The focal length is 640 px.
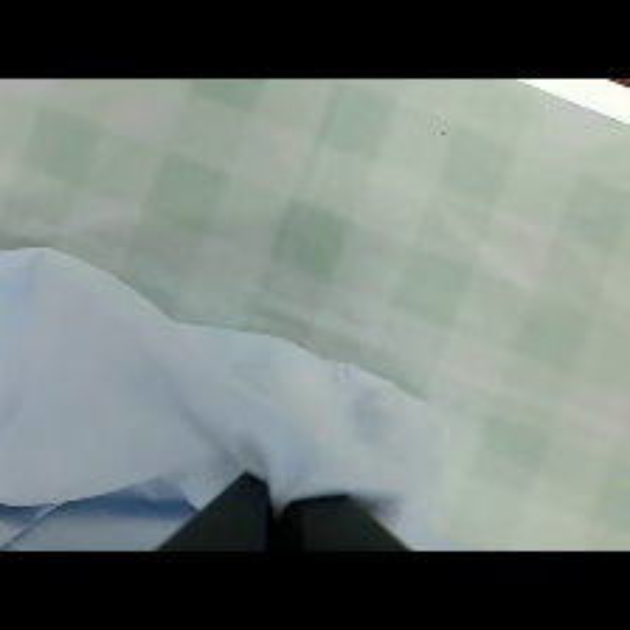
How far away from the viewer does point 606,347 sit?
384mm

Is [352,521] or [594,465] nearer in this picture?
[352,521]

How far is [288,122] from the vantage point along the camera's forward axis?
38.0cm

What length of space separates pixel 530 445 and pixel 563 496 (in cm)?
3.6

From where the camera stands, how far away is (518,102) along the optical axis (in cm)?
38.5

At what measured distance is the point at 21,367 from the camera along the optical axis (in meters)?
0.332

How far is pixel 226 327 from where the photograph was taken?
0.377 m

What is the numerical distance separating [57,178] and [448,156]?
230 mm

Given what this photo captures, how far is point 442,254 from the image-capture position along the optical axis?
38.3 centimetres

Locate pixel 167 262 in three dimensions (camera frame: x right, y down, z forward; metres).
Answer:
(-0.062, -0.051, 0.377)

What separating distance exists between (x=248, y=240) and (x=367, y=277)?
0.073m

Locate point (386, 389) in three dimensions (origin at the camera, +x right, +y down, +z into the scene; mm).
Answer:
(65, 23, 372)

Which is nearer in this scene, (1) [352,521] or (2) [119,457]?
(1) [352,521]

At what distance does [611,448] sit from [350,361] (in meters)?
0.163

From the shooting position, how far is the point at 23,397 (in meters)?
0.329

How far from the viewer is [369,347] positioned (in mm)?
380

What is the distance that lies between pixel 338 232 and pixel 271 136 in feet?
0.226

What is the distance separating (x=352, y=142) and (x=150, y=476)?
0.735 ft

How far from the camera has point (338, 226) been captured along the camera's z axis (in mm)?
381

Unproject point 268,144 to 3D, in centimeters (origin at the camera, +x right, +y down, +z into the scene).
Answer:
(-0.3, -12.1, 38.0)

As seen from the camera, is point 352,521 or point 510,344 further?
point 510,344
